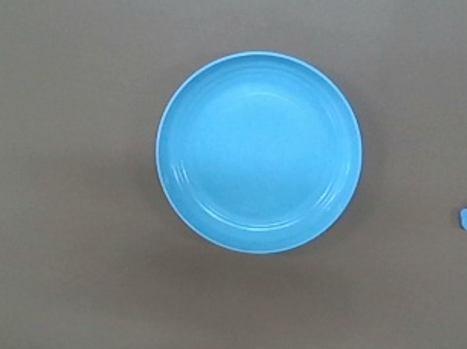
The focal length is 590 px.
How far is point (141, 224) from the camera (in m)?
0.612
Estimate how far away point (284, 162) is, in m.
0.584
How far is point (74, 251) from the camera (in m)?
0.622
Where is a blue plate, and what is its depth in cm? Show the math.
Position in the image: (260, 144)
Edge pixels: (188, 81), (331, 224)
Span in pixels = sqrt((331 - 188)**2 + (224 - 81)**2) = 202 px
Real span ~ 19.6 cm
Depth = focal length * real span / span in pixels = 590 * 19.6 / 202 = 57.2 cm
